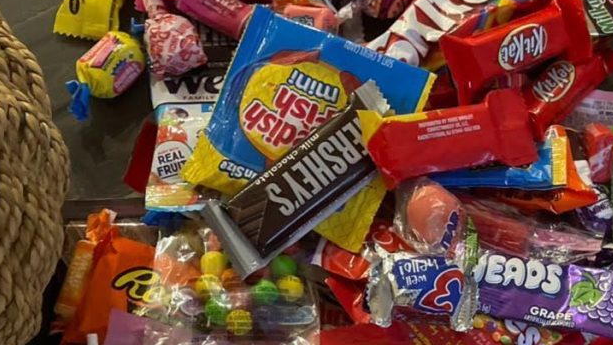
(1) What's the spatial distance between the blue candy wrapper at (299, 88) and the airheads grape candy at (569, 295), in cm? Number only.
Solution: 12.6
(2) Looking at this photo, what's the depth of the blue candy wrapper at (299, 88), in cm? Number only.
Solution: 51.7
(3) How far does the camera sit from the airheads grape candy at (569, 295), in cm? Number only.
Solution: 51.1
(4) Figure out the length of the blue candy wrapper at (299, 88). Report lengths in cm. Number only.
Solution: 8.2
